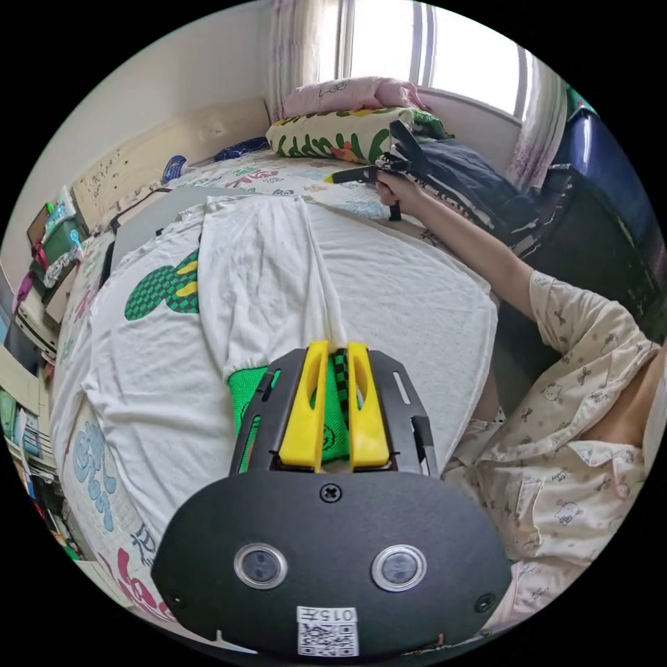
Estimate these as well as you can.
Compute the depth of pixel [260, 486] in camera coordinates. 4.5 cm
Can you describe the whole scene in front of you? A white garment with green details is spread out on a bed with a patterned cover, and my gripper is at one of its sleeves. A person in light patterned clothing is on the right, reaching out with another tool in hand. Folded bedding is piled near a bright window at the back, and cluttered shelves stand on the left.
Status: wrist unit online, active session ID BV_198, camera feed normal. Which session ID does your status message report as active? The active session ID is BV_198.
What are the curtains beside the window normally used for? They are used to block light and give privacy.
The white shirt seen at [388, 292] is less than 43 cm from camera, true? yep
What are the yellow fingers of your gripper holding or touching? The green cuff of a white sleeve
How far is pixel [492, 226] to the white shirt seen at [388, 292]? 39.2 cm
